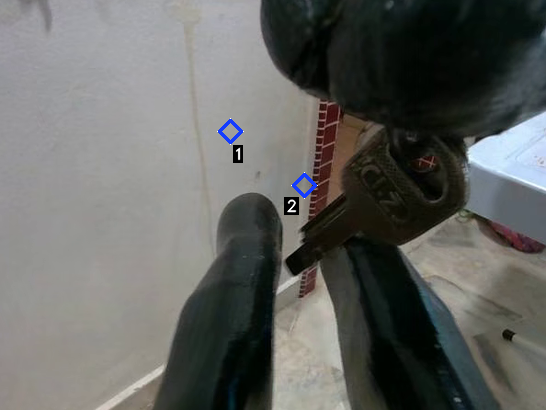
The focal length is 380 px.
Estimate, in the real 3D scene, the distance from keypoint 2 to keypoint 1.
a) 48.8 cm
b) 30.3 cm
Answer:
b) 30.3 cm
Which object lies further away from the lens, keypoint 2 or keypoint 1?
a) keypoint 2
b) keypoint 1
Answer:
a) keypoint 2
